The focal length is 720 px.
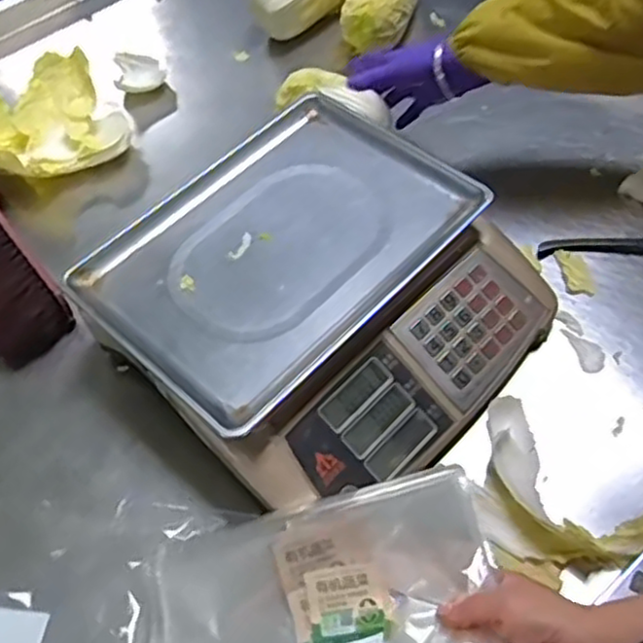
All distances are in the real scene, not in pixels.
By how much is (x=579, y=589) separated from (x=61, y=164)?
714 mm

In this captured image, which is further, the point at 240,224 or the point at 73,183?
the point at 73,183

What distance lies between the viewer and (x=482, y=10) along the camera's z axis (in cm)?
69.0

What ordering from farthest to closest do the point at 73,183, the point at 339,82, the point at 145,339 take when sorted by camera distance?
the point at 73,183
the point at 339,82
the point at 145,339

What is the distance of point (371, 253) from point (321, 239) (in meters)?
0.055

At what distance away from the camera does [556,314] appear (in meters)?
0.719

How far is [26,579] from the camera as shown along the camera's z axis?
2.023 feet

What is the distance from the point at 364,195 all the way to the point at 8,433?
0.412 meters

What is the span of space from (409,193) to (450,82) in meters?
0.140

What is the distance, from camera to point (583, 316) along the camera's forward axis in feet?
2.322

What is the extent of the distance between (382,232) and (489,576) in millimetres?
310

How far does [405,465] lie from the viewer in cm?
61.0

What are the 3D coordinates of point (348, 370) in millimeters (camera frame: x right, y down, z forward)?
(24, 42, 615)

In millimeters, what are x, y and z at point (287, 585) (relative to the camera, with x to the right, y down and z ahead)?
(-25, 198, 535)

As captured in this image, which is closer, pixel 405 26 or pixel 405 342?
pixel 405 342

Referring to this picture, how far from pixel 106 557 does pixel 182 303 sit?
8.92 inches

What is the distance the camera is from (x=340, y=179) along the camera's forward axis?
2.303 ft

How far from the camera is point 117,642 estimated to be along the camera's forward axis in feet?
1.873

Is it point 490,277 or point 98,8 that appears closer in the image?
point 490,277

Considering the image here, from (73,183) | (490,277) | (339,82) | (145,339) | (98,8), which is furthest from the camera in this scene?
(98,8)

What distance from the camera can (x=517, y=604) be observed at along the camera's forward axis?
1.541 feet

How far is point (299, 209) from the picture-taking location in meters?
0.694

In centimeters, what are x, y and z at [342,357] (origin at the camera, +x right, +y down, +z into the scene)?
(1.9, 3.1, 61.4)
